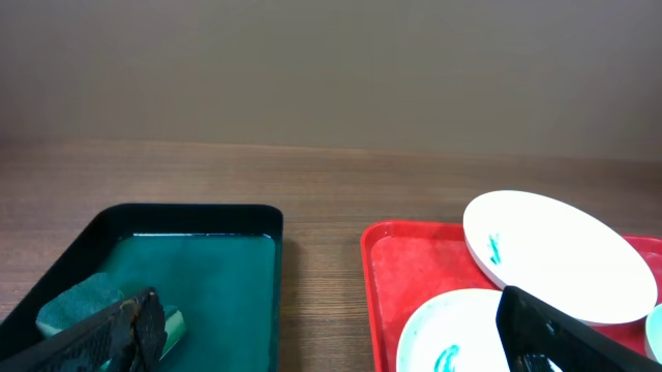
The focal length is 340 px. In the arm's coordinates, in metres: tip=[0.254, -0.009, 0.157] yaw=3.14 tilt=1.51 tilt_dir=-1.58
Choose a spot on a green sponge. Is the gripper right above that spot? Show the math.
Green sponge: at (95, 293)
Going straight down, the gripper lands: below the image
Offset right in the image ≈ -0.163 m
Offset up in the image ≈ 0.108 m
Image right, in the arm's axes = (cos(yaw), sin(yaw)) = (cos(3.14), sin(3.14)) = (-1.000, 0.002)
Image up, in the arm's axes = (-sin(yaw), cos(yaw)) = (-0.002, -1.000)
Move = offset right * image right + offset up * image up = -0.163 * (-1.000, 0.002) + 0.108 * (-0.002, -1.000) = (0.163, -0.108) m
Target = tip + move = (0.254, -0.009) + (0.163, -0.108) = (0.417, -0.117) m
Distance to move = sqrt(0.163^2 + (-0.108)^2) = 0.196 m
Lined up (within 0.02 m)? 0.196 >= 0.02, so no
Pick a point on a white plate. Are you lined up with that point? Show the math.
White plate: at (543, 248)
Going straight down, the gripper lands: below the image
Offset right in the image ≈ 0.264 m
Offset up in the image ≈ 0.238 m
Image right, in the arm's axes = (cos(yaw), sin(yaw)) = (cos(3.14), sin(3.14)) = (-1.000, 0.002)
Image up, in the arm's axes = (-sin(yaw), cos(yaw)) = (-0.002, -1.000)
Move = offset right * image right + offset up * image up = 0.264 * (-1.000, 0.002) + 0.238 * (-0.002, -1.000) = (-0.264, -0.237) m
Target = tip + move = (0.254, -0.009) + (-0.264, -0.237) = (-0.010, -0.246) m
Distance to move = sqrt((-0.264)^2 + (-0.237)^2) = 0.355 m
Lined up (within 0.02 m)? 0.355 >= 0.02, so no
